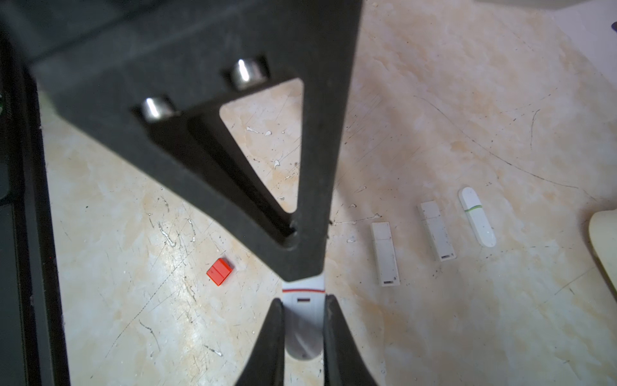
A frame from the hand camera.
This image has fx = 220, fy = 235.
- how far point [117, 295] from the white USB drive near [304, 320]
I need it in cm. A rough figure will do.
= 19
- Can you tell if the white USB drive near [304, 320] is more than 7 cm away from the camera? (Y/N)
= Y
- What's the spatial distance between point [401, 286] and point [355, 288]? I need it in cm. A rough figure will do.
= 5
- What's the z-distance of point [190, 240] from the camera? I need it in cm. A rough figure will do.
= 21
- what is distance of point [117, 295] to the camera
I need it in cm. A rough figure will do.
= 19
